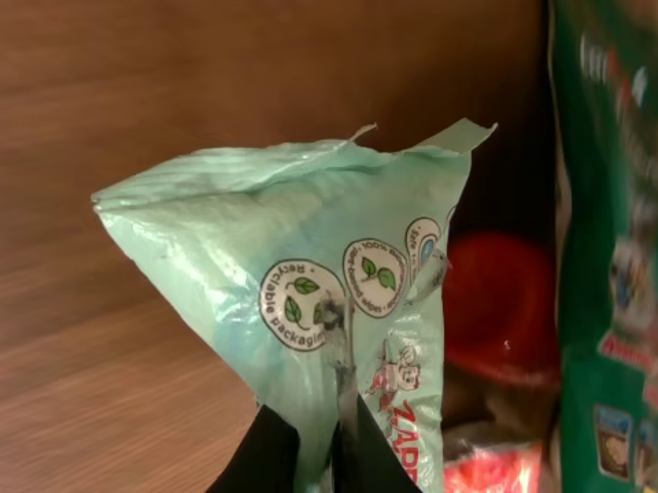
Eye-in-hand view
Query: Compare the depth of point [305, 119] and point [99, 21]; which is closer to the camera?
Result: Point [99, 21]
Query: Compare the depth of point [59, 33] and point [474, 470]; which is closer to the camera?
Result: Point [59, 33]
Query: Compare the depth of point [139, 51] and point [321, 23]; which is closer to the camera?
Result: Point [139, 51]
